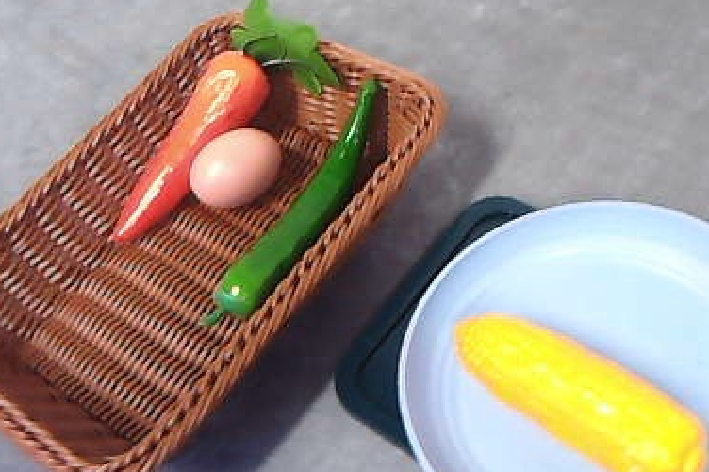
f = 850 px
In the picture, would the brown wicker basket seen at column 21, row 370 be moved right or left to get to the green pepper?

right

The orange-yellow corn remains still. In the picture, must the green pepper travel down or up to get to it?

down

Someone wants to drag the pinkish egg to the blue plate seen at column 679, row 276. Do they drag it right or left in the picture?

right

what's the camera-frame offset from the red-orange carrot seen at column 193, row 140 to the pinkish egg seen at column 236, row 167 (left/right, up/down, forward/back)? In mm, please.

30 to the right; 19 down; 15 back

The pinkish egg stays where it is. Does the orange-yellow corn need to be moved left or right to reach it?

left

